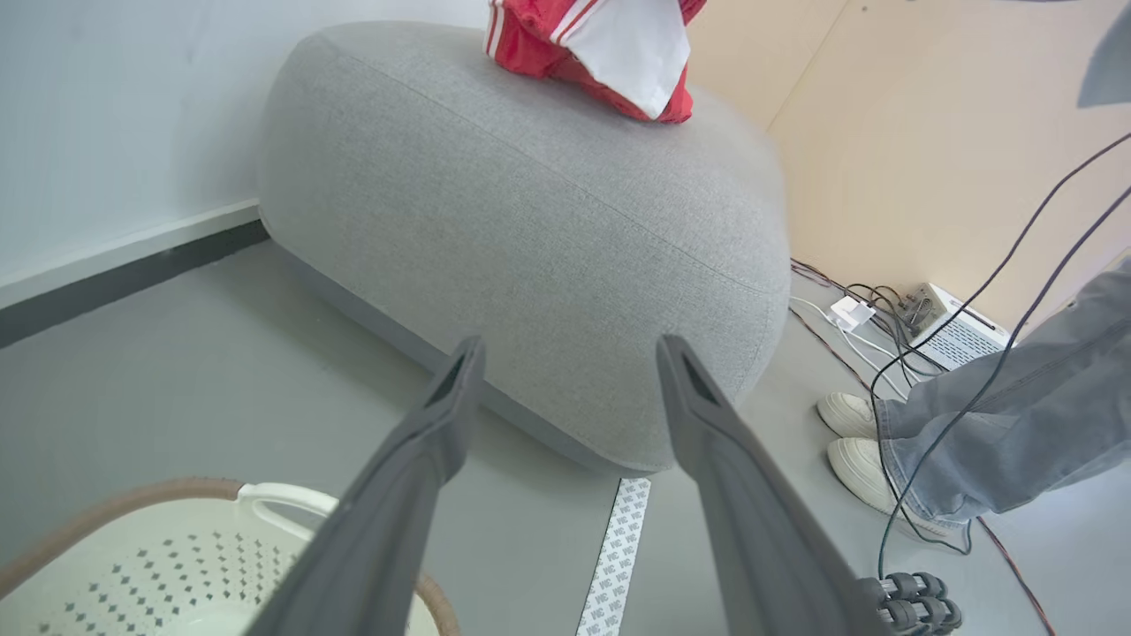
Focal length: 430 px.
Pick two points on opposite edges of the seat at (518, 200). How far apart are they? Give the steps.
Actual span ≈ 53.8 cm
Endpoints: (289, 55), (770, 359)
Apparent span = √((770 − 289)² + (359 − 55)²) = 569 px
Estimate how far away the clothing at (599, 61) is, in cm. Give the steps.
Actual span ≈ 18.9 cm
Endpoints: (494, 61), (686, 61)
Apparent span = 686 − 494 = 192 px
Distance = focal length × actual span ÷ apparent span = 430 × 18.9 ÷ 192 = 42.3 cm
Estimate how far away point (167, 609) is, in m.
0.266
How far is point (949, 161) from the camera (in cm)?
117.3
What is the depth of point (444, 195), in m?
0.380
